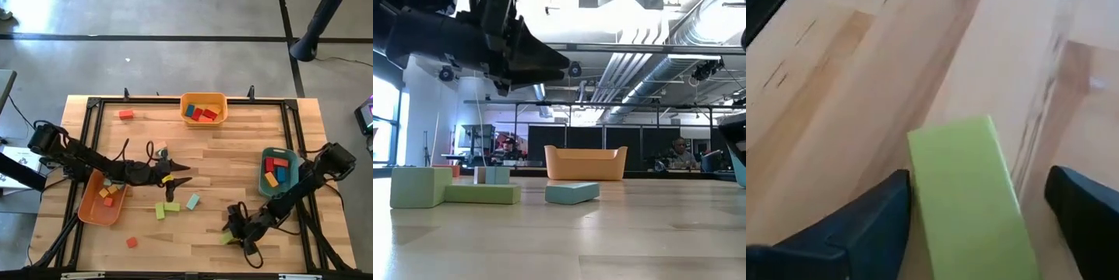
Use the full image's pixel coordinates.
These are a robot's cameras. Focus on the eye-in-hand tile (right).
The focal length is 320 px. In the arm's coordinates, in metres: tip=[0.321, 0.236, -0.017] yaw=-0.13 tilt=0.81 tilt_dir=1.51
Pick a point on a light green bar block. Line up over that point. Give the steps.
Light green bar block: pixel (971, 207)
Spot straight below the gripper: (987, 182)
Offset right in the picture ~ -0.004 m
Offset up in the picture ~ -0.013 m
Picture right, in the arm's axes = (cos(yaw), sin(yaw)) = (cos(-0.13), sin(-0.13)) = (0.992, -0.130)
Picture up, in the arm's axes = (-sin(yaw), cos(yaw)) = (0.130, 0.992)
Move = offset right * picture right + offset up * picture up = -0.004 * (0.992, -0.130) + (-0.013) * (0.130, 0.992) = (-0.006, -0.012) m
Goal = tip + move = (0.321, 0.236) + (-0.006, -0.012) = (0.315, 0.224) m
Length of the move = sqrt((-0.006)**2 + (-0.012)**2) = 0.013 m
Lined up before the move (within 0.02 m)? 0.013 < 0.02, so yes
